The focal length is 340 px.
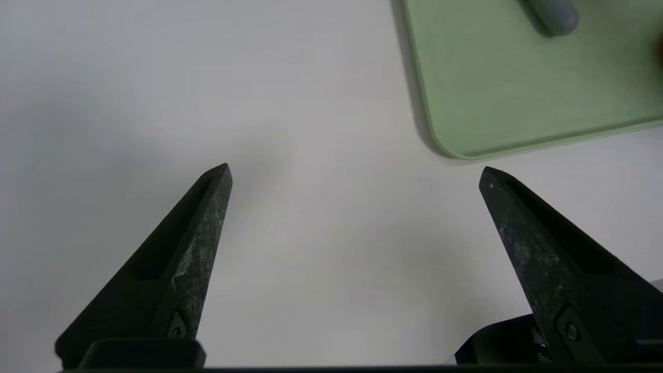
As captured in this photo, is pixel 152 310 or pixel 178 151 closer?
pixel 152 310

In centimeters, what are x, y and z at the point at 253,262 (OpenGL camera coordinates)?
(-6.1, -5.8, -26.1)

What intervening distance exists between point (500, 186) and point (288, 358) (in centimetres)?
22.0

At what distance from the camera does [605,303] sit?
6.9 cm

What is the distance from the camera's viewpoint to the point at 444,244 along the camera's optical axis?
28.0 centimetres

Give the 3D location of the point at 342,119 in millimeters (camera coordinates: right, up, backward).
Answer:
(9, 57, -275)

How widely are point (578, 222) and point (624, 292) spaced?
27.4 centimetres

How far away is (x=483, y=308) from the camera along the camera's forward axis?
0.922 ft

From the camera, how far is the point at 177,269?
78mm

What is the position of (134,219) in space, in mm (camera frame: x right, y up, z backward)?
(-149, -24, -253)

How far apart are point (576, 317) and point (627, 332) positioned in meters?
0.013

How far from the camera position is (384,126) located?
0.279m

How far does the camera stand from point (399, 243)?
27.5 cm

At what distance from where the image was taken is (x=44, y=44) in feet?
0.827

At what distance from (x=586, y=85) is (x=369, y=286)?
10.53 inches

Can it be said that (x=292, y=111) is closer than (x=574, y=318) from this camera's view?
No

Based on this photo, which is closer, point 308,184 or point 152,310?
point 152,310

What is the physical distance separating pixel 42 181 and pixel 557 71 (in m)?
0.435

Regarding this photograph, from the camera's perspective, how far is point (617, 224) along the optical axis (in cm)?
29.9

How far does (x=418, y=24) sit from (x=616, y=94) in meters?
0.196

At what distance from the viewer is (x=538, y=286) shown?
0.091 m
